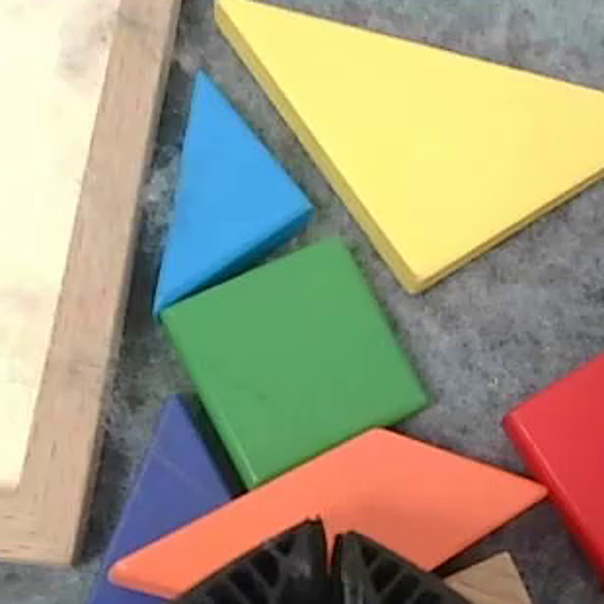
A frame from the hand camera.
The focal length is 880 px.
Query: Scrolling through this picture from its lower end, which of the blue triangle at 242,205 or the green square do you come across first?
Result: The green square.
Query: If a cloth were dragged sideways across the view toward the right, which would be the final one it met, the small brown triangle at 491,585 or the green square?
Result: The small brown triangle.
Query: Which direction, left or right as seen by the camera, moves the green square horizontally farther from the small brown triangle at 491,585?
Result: Left.
